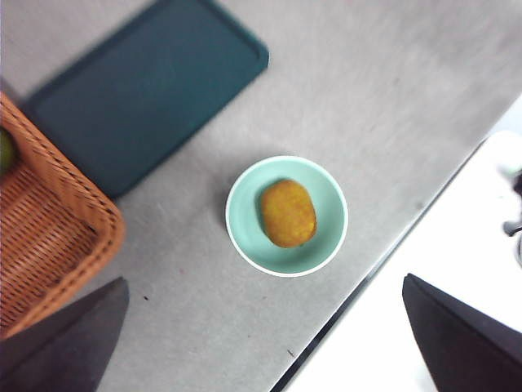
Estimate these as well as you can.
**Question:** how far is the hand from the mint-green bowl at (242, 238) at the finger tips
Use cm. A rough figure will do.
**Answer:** about 27 cm

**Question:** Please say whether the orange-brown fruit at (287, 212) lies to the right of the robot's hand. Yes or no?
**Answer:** yes

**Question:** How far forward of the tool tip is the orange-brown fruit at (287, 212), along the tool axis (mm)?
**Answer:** about 239 mm

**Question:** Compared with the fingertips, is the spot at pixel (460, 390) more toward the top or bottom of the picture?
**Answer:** bottom

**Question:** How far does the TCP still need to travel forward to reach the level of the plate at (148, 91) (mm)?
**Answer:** about 353 mm

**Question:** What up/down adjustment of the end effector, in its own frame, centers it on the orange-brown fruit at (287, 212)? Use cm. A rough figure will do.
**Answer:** down by 8 cm

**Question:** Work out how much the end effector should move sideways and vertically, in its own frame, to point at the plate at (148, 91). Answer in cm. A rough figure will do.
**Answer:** left by 14 cm; up by 3 cm

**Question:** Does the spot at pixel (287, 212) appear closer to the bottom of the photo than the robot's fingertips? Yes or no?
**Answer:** no

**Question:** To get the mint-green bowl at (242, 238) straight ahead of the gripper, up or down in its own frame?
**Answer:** down

